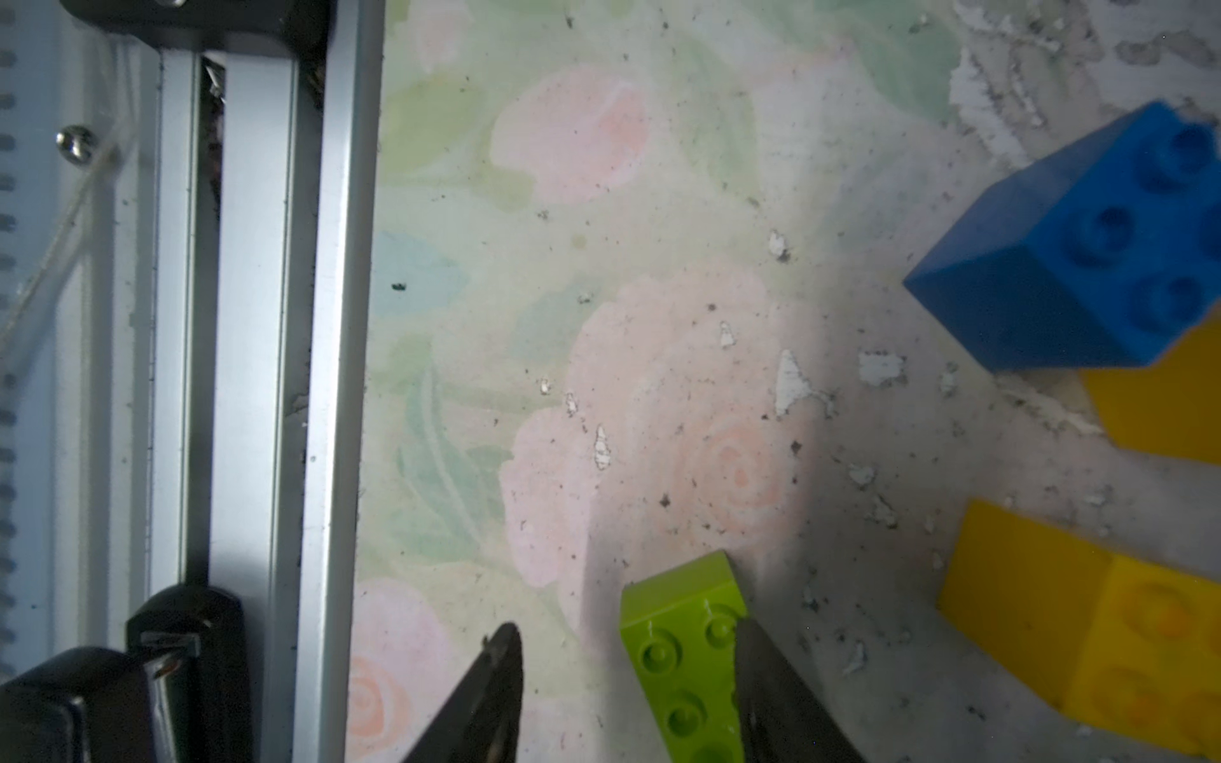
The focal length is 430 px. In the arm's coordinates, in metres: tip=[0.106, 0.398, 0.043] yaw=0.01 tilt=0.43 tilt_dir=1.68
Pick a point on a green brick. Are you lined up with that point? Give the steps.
Green brick: pixel (680, 610)
Spot straight below the gripper: (622, 609)
Error right in the picture ≈ 0.014 m
Error up in the picture ≈ 0.002 m
Picture right, in the arm's axes = (cos(yaw), sin(yaw)) = (cos(0.01), sin(0.01)) = (1.000, 0.010)
Picture up, in the arm's axes = (-sin(yaw), cos(yaw)) = (-0.010, 1.000)
Move = error right × picture right + error up × picture up = 0.014 × (1.000, 0.010) + 0.002 × (-0.010, 1.000) = (0.014, 0.002) m
Goal = tip + move = (0.106, 0.398) + (0.014, 0.002) = (0.120, 0.400) m
Distance to move = √(0.014² + 0.002²) = 0.014 m
Lined up (within 0.02 m)? 0.014 < 0.02, so yes
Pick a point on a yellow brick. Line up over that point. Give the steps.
Yellow brick: pixel (1096, 624)
Spot straight below the gripper: (622, 609)
Error right in the picture ≈ 0.088 m
Error up in the picture ≈ 0.012 m (measured in the arm's xy plane; from this camera angle, the point appears below the landing spot)
Picture right, in the arm's axes = (cos(yaw), sin(yaw)) = (cos(0.01), sin(0.01)) = (1.000, 0.010)
Picture up, in the arm's axes = (-sin(yaw), cos(yaw)) = (-0.010, 1.000)
Move = error right × picture right + error up × picture up = 0.088 × (1.000, 0.010) + 0.012 × (-0.010, 1.000) = (0.088, 0.013) m
Goal = tip + move = (0.106, 0.398) + (0.088, 0.013) = (0.194, 0.411) m
Distance to move = √(0.088² + 0.013²) = 0.089 m
Lined up to begin with (within 0.02 m)? 0.089 ≥ 0.02, so no
